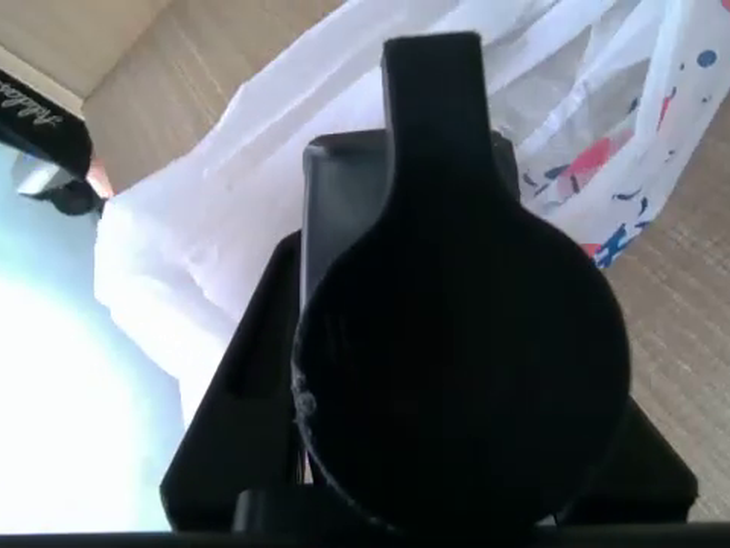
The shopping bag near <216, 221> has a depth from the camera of 25.8cm.
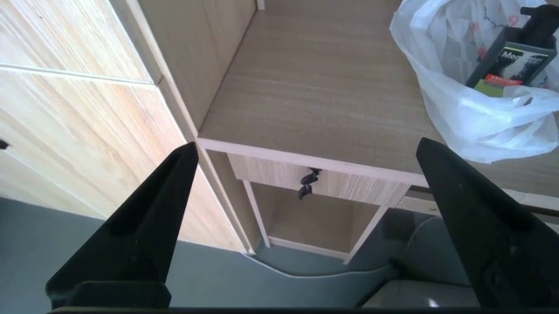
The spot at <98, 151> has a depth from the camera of 47.1cm.
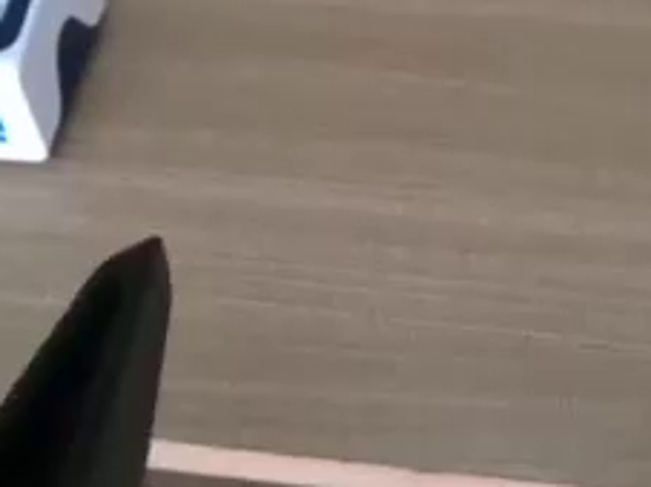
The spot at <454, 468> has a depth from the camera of 36.3cm.
